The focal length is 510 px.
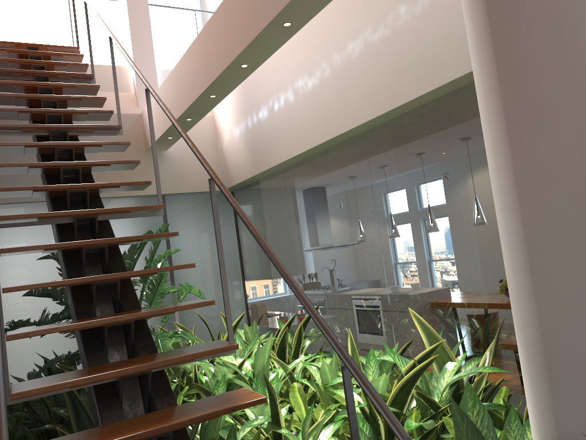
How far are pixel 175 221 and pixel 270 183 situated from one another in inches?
45.5

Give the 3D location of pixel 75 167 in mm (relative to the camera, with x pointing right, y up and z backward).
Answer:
(-1234, 301, -2885)

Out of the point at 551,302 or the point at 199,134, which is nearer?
the point at 551,302

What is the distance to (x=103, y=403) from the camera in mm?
1771

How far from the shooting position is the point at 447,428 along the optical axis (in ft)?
6.65

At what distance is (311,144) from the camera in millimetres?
3807

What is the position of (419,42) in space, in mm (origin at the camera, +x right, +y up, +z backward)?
(693, 968, -2773)

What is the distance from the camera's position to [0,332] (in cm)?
117

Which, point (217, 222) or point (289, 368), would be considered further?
point (289, 368)

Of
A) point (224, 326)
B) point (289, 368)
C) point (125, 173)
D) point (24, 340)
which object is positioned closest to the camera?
point (289, 368)

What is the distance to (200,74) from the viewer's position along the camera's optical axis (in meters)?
3.58

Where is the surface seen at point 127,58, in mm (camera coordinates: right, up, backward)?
(-1011, 986, -3106)

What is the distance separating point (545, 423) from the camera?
1380mm

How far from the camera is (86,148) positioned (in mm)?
3157

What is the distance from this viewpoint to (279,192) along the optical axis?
4.62 m

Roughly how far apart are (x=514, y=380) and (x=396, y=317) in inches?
35.3

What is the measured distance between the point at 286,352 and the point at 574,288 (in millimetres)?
2307

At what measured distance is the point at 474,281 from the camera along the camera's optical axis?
277 cm

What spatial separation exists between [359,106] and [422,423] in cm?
199

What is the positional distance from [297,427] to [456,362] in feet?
2.77

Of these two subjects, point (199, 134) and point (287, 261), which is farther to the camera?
point (199, 134)

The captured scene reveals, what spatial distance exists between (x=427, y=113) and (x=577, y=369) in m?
1.94

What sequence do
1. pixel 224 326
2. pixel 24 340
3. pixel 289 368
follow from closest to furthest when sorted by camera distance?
pixel 289 368 < pixel 24 340 < pixel 224 326
